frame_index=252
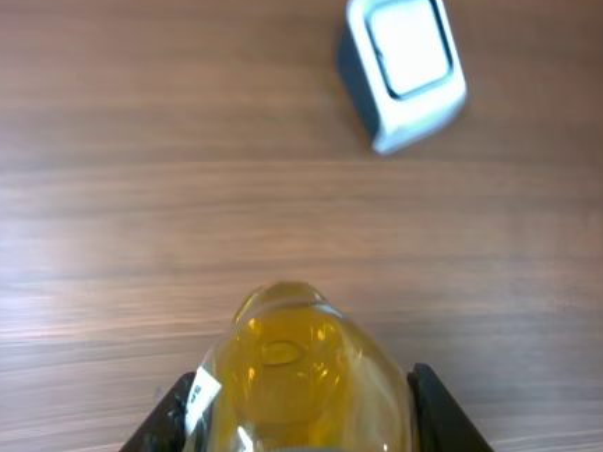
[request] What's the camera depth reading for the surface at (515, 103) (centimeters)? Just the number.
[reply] 47.1
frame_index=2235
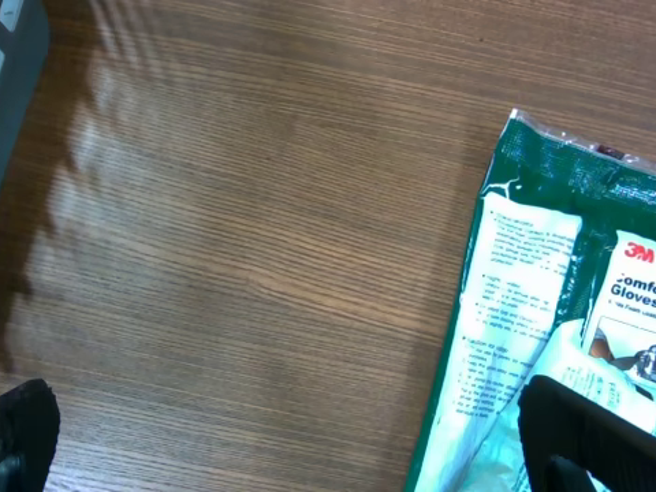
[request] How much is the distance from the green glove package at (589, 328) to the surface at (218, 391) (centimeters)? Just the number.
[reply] 19.7
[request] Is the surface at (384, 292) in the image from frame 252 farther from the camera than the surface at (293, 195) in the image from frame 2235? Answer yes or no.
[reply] Yes
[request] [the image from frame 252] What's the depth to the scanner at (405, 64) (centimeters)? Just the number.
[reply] 37.4
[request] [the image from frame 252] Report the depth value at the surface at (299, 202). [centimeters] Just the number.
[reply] 41.4
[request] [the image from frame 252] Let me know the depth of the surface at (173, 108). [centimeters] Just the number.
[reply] 40.9
